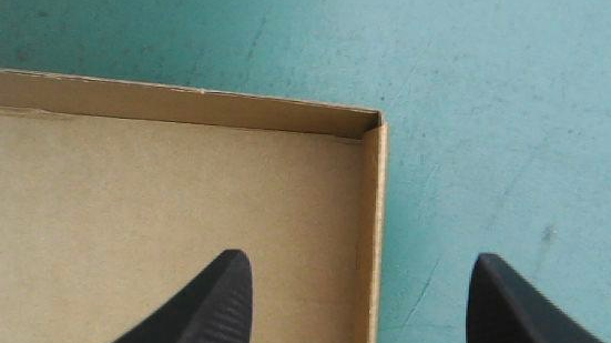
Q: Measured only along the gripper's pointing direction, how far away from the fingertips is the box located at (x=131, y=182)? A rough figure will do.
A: It's 18 centimeters.
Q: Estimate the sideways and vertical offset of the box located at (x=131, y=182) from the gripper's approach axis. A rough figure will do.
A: Shift 13 centimeters to the left and 5 centimeters down.
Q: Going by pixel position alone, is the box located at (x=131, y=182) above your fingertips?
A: Yes.
